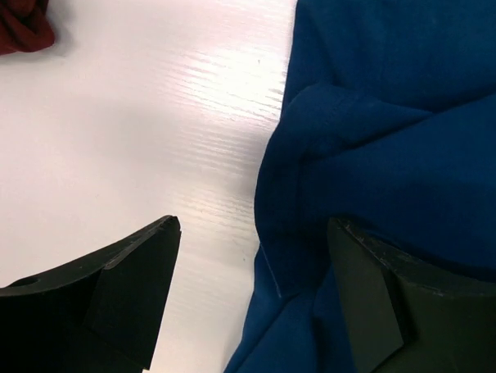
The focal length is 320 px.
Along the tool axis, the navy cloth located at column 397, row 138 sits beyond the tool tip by 2.1 cm.
